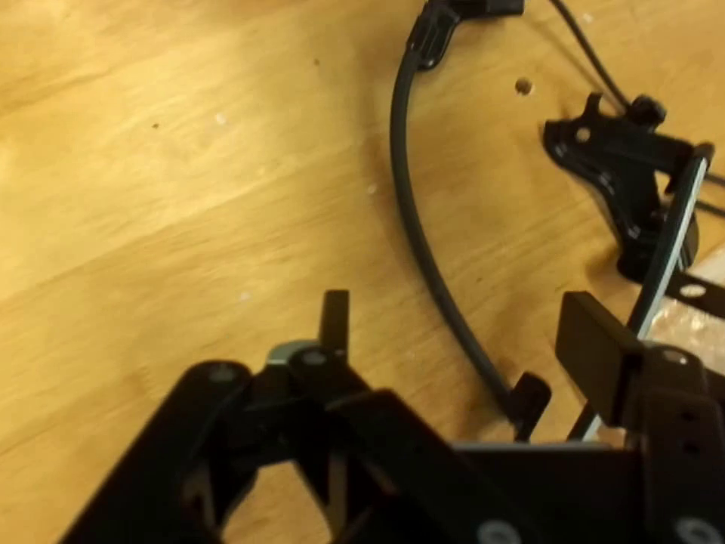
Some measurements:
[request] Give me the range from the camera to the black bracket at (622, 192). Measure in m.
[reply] about 0.297 m
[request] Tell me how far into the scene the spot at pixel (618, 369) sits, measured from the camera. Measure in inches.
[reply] about 5.2 in
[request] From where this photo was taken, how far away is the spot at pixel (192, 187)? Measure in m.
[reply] about 0.276 m
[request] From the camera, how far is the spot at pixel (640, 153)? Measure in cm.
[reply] about 29.2 cm
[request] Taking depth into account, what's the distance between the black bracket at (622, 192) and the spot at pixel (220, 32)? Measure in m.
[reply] about 0.226 m
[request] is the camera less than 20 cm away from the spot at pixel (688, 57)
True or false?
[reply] false
